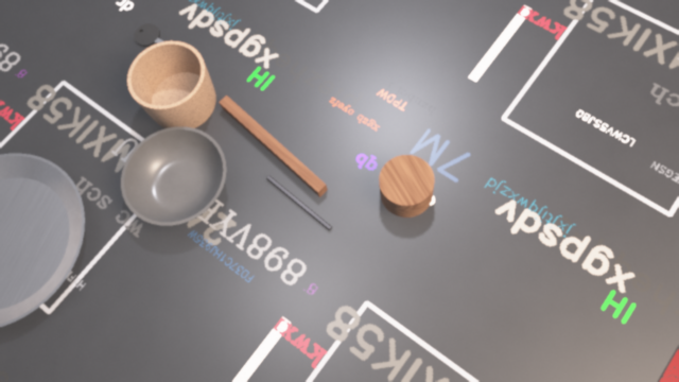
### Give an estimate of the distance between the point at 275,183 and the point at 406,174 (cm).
12.3

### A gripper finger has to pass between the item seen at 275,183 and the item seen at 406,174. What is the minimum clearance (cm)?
5.0

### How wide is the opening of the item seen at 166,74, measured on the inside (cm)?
6.6

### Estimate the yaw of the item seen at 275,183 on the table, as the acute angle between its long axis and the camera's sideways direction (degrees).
42

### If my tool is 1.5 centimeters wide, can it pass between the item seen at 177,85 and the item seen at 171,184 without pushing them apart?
no

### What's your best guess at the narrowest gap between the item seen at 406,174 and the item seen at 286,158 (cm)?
4.8

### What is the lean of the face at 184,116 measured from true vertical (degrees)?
4

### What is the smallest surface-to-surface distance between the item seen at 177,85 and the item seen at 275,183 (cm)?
9.0

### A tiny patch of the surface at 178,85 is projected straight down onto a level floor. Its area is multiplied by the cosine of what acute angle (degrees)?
0

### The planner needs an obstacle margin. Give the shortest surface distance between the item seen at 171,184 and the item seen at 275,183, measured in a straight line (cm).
3.9

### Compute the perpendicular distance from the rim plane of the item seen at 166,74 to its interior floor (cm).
4.5

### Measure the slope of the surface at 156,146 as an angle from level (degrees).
57

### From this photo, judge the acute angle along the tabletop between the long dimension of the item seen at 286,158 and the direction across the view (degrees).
45

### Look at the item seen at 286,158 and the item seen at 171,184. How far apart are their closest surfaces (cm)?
3.5

